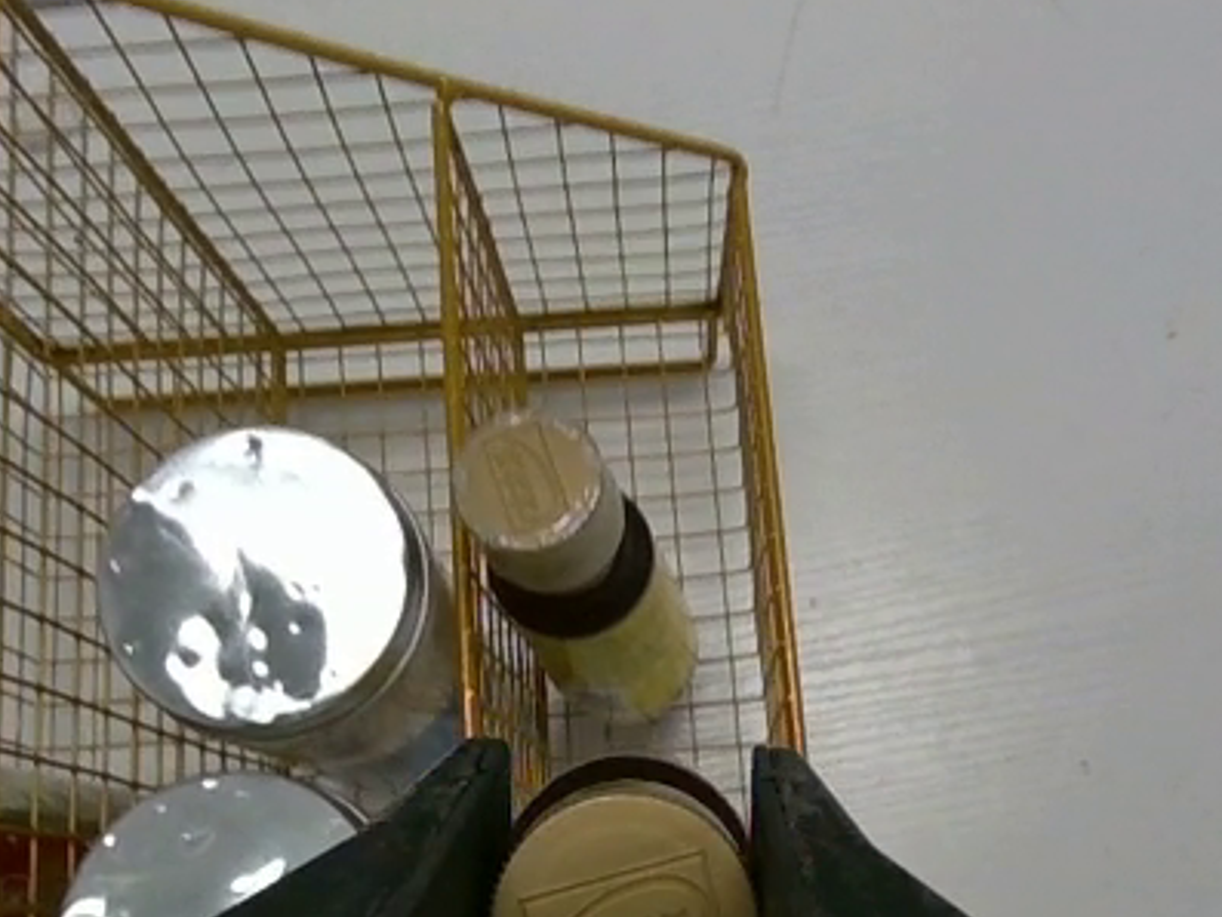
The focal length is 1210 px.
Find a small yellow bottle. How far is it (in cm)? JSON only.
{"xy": [580, 576], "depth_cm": 23.6}
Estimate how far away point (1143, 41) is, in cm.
45.6
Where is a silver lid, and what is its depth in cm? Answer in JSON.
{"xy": [263, 567], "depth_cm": 21.9}
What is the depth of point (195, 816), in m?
0.209
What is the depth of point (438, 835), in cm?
10.9
